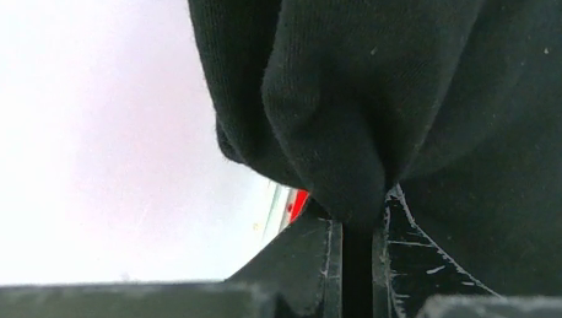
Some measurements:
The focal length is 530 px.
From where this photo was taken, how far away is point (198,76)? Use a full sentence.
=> The distance from the camera to point (198,76) is 19.2 inches.
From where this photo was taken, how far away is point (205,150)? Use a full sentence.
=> The distance from the camera to point (205,150) is 20.1 inches.
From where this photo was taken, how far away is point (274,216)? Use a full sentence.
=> The distance from the camera to point (274,216) is 22.3 inches.
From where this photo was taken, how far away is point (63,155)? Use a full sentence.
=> The distance from the camera to point (63,155) is 15.9 inches.
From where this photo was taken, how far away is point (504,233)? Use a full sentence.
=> The distance from the camera to point (504,233) is 6.2 inches.
